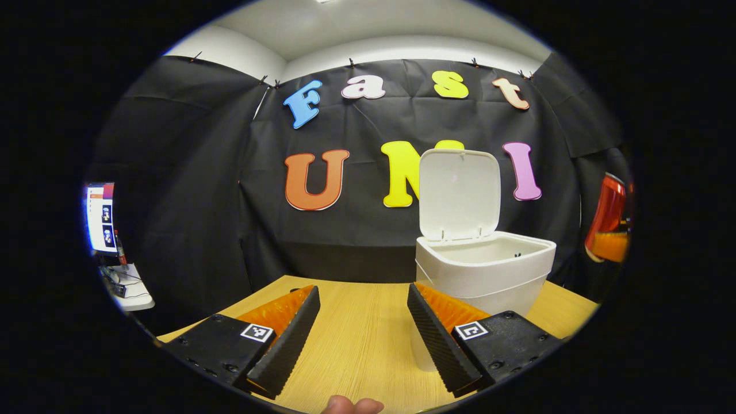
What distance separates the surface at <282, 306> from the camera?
I'd say 10.0 centimeters.
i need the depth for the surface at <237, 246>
Roughly 69.5 centimeters from the viewpoint.
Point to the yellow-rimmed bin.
I can't spot any yellow-rimmed bin.
